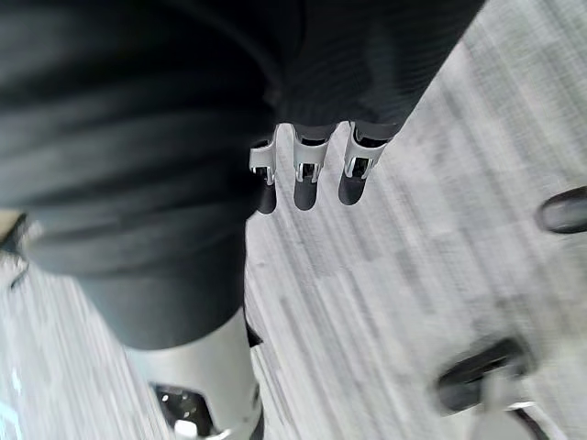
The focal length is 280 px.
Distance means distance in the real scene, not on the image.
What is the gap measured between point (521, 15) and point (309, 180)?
56.9 centimetres

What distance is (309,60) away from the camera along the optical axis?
0.053 metres

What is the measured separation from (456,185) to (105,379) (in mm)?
1484

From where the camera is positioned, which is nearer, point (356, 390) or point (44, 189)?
point (44, 189)

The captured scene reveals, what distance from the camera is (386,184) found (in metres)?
0.570

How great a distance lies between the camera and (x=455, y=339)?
540 millimetres

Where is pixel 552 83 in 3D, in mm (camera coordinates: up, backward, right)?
(235, -433, 423)

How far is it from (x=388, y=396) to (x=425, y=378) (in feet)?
0.314

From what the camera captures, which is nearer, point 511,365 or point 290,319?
point 511,365

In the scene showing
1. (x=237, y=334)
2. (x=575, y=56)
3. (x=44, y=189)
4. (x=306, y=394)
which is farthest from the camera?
(x=306, y=394)

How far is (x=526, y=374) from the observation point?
1.578 ft

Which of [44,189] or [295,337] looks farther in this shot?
[295,337]

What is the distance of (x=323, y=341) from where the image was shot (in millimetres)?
672

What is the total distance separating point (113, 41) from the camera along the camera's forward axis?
0.033 metres

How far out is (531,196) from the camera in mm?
460

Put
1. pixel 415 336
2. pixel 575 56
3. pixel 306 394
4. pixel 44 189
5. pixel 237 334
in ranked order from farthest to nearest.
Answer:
1. pixel 306 394
2. pixel 415 336
3. pixel 575 56
4. pixel 237 334
5. pixel 44 189

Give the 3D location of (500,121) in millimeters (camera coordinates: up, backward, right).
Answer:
(188, -472, 364)

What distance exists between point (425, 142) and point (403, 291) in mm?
298

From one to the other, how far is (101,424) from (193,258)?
1700 mm

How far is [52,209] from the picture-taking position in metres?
0.041

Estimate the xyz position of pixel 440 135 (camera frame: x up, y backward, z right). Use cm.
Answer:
(17.9, -51.6, 28.6)

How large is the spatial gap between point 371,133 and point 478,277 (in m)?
0.526

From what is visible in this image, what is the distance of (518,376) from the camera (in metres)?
0.480
